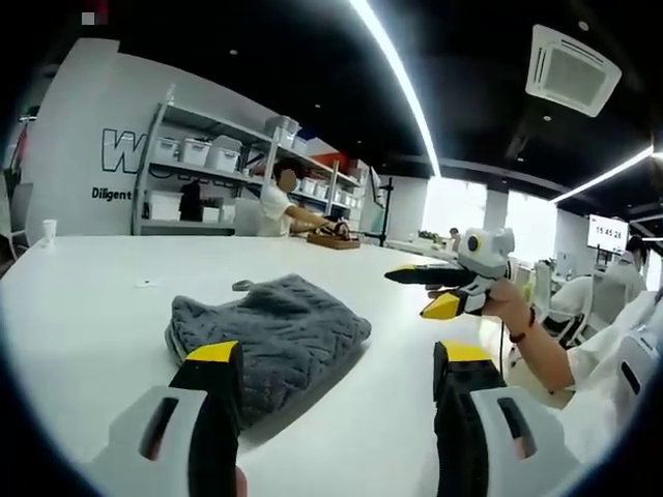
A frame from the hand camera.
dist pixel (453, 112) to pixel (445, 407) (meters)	3.70
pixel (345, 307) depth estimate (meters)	0.30
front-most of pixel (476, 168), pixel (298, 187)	pixel (298, 187)
